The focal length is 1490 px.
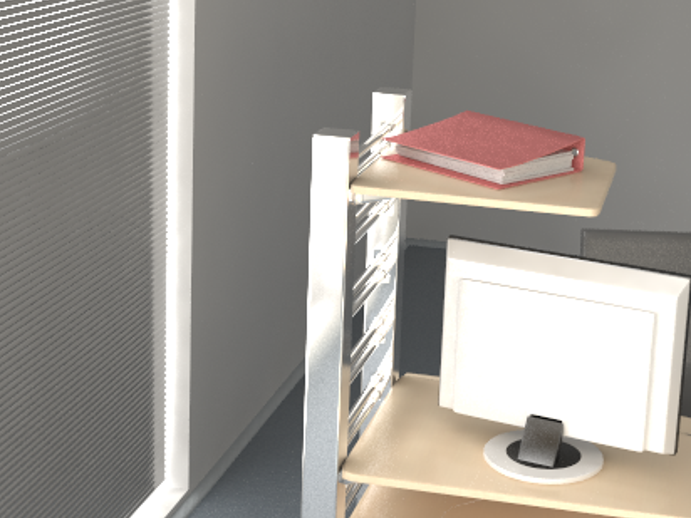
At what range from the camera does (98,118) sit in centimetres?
396

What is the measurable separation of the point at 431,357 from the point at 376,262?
9.42ft

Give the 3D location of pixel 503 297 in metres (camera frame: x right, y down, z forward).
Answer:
(0.32, 0.08, 3.02)

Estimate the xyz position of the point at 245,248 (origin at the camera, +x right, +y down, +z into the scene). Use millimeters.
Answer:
(-335, -36, 5091)

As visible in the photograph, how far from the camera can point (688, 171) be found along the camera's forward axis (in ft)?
23.6

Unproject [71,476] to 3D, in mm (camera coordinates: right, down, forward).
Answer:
(-723, 575, 4073)

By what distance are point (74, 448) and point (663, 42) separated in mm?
4051

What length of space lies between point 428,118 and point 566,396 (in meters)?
4.57

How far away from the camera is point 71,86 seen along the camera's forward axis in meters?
3.77

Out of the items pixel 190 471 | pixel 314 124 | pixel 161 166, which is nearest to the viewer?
pixel 161 166

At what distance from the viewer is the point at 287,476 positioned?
502 centimetres

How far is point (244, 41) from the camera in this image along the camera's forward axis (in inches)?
190

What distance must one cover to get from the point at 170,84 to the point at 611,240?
4.53 ft

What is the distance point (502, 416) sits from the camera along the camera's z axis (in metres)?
3.09

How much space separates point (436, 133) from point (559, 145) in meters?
0.27

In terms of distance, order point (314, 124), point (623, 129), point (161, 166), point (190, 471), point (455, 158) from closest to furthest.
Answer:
1. point (455, 158)
2. point (161, 166)
3. point (190, 471)
4. point (314, 124)
5. point (623, 129)

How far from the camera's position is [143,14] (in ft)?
13.7

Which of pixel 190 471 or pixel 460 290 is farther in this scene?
pixel 190 471

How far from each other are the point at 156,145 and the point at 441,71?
3.23m

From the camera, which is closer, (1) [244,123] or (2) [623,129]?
(1) [244,123]

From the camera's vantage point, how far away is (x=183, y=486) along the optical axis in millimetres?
4804

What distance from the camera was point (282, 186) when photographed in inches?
214

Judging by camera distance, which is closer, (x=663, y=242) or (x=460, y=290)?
(x=460, y=290)
